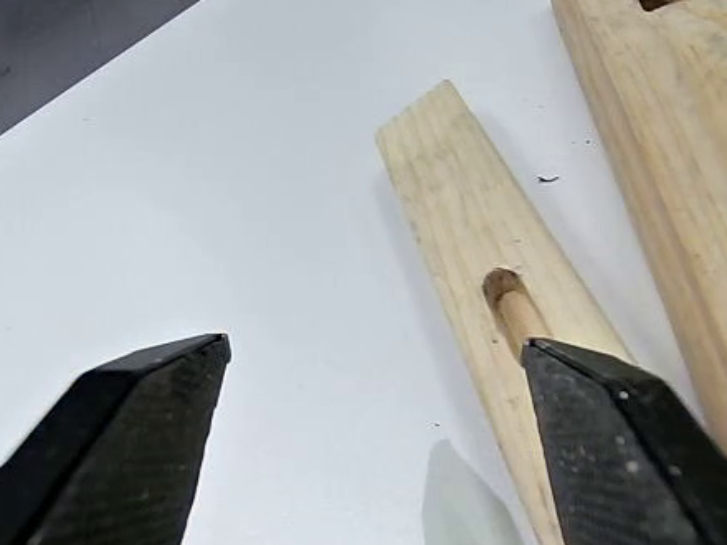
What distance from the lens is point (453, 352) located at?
154mm

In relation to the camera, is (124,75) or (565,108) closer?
(565,108)

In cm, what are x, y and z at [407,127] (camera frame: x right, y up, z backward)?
(1.7, 5.4, -19.4)

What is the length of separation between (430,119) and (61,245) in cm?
21.5

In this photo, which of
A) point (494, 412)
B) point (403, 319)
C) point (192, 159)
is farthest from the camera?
point (192, 159)

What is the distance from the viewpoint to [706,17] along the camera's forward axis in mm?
161

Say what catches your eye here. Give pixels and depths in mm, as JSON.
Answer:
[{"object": "leg", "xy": [503, 276], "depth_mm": 144}]

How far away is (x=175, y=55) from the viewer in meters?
0.36

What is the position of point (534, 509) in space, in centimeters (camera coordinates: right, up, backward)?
(3.9, -5.4, -10.8)

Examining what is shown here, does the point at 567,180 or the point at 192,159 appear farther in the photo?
the point at 192,159

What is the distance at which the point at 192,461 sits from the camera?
83 millimetres

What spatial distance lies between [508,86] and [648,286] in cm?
11.4

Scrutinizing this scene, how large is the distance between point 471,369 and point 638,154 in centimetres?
7.9

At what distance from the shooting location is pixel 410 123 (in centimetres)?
19.5

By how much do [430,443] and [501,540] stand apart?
33 mm

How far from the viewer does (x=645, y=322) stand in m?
0.14

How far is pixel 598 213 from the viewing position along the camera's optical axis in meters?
0.16

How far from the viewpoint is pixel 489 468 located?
0.13 m
